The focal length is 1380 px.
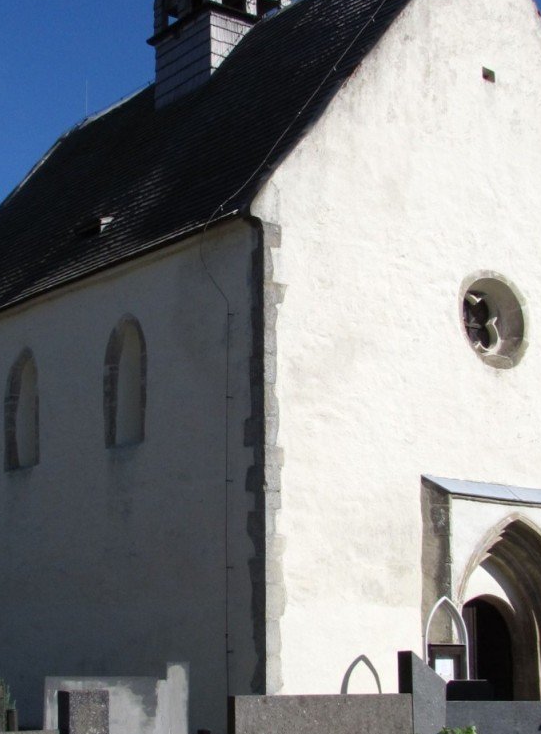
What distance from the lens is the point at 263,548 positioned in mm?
14547

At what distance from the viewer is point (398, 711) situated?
32.2 ft

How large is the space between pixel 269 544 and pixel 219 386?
207 cm

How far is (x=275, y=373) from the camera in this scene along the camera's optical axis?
15.1 metres

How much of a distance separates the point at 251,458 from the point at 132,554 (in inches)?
107

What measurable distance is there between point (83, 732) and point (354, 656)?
569cm

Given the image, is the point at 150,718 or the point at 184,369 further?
the point at 184,369

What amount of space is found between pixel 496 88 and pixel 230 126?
3644 mm

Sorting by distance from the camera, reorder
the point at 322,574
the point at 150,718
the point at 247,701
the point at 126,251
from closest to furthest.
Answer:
the point at 247,701
the point at 150,718
the point at 322,574
the point at 126,251

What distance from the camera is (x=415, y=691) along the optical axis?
10365 millimetres

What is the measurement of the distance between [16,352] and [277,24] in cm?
685

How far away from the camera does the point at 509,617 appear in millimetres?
17706

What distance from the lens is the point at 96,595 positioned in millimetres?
17268

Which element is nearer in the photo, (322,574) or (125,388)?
(322,574)

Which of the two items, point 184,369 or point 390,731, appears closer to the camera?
point 390,731

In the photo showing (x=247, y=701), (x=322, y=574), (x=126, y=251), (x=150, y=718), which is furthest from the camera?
(x=126, y=251)

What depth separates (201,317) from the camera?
16.2 meters

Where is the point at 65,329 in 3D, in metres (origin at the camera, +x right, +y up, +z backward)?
(-2.82, 0.52, -19.05)

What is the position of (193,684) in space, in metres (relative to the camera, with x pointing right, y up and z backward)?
(-0.85, -3.50, -15.24)

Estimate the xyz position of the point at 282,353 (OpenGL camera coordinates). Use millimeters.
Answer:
(131, 150, -15243)

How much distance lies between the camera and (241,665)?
47.8 feet

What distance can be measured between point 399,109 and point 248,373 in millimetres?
4319

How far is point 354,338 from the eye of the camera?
1602cm
